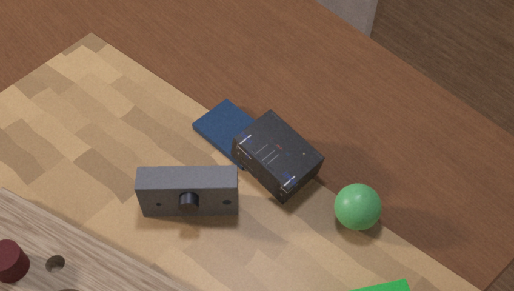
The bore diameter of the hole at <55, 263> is 1.7 cm.
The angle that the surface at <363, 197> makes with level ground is 9 deg.
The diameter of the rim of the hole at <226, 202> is 0.8 cm.
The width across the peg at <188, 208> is 1.8 cm.
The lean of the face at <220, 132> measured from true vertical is 90 deg.
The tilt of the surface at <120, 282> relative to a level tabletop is 0 deg.
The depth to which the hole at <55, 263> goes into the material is 1.5 cm.
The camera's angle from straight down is 37 deg.
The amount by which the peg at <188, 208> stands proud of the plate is 1.2 cm.
